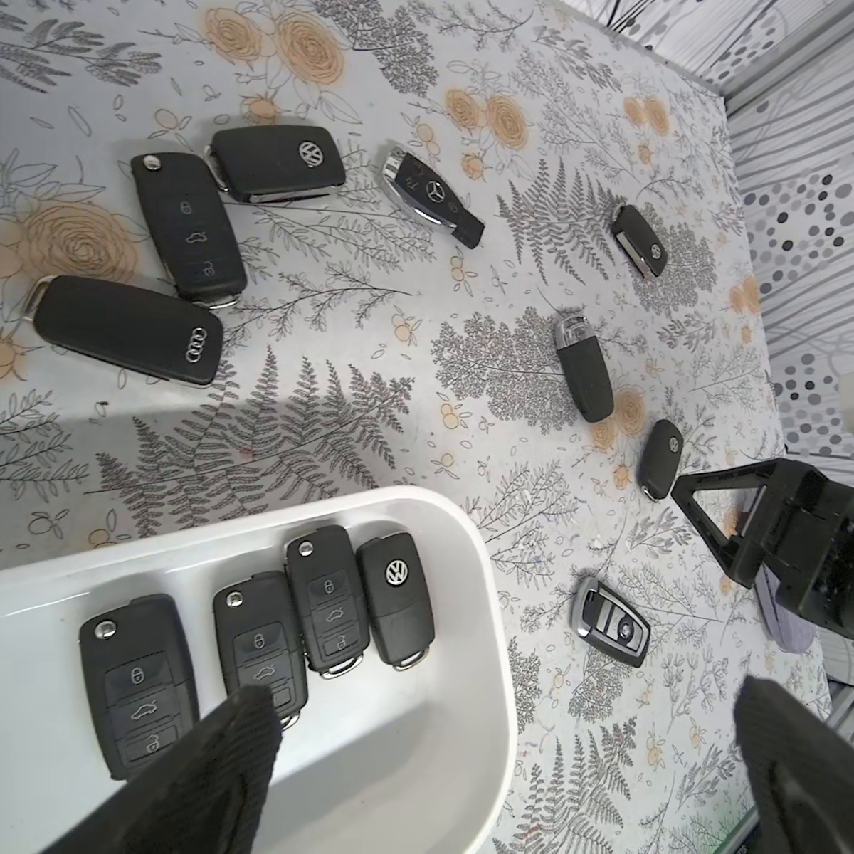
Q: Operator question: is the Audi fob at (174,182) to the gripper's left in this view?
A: Yes.
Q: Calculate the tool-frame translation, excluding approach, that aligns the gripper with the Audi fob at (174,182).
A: Left: 6.0 inches; up: 3.3 inches.
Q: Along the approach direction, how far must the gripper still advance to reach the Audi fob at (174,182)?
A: ~7.4 inches.
